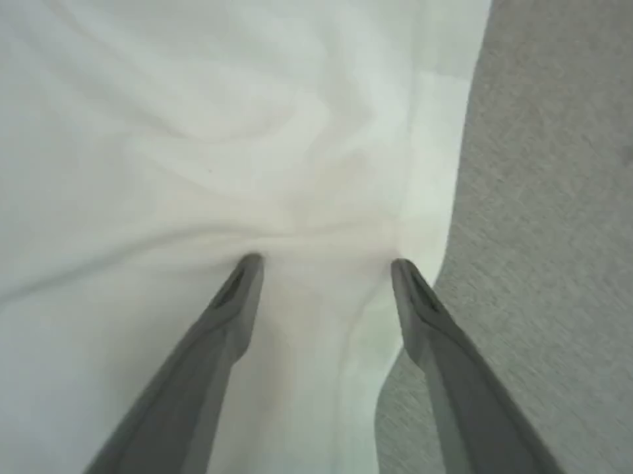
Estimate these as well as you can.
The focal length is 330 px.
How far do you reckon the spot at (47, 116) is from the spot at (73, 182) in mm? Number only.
26
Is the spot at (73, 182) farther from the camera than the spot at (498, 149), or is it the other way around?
spot at (498, 149)
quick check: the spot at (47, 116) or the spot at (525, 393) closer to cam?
spot at (47, 116)
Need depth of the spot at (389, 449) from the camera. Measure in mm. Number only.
128
